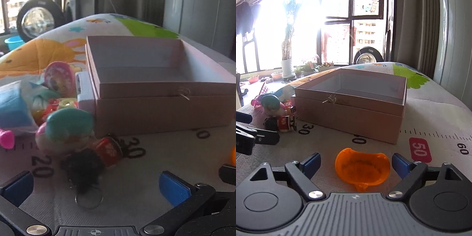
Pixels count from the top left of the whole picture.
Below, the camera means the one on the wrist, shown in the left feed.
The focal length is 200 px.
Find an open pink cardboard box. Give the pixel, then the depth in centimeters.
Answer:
(164, 87), 20.5 centimeters

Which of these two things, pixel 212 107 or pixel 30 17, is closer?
pixel 212 107

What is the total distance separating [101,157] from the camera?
6.81 inches

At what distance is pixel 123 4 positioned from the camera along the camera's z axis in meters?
0.835

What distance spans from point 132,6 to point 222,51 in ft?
1.492

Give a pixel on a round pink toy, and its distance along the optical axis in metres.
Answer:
(59, 75), 0.277 metres

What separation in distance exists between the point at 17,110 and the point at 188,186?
6.85 inches

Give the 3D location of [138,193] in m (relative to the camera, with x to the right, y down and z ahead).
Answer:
(0.021, 0.070, 0.176)

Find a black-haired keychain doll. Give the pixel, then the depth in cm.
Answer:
(87, 167), 16.4 cm

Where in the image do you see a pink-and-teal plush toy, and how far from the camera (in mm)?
(65, 129), 152 mm

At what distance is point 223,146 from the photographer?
23.4 cm

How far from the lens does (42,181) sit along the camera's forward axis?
0.176m

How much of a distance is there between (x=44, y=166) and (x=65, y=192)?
40 millimetres

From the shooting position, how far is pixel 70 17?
1.300m

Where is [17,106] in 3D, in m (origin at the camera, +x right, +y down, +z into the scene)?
(-0.106, -0.013, 0.192)

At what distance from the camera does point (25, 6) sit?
57.06 inches

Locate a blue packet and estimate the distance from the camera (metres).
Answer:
(7,108), 0.188 metres

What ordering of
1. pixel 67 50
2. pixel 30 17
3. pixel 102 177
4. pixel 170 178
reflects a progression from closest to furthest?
pixel 170 178 < pixel 102 177 < pixel 67 50 < pixel 30 17

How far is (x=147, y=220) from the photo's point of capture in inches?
6.07

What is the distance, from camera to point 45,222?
0.468 ft

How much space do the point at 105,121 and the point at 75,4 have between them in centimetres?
113.0

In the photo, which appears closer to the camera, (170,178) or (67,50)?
(170,178)
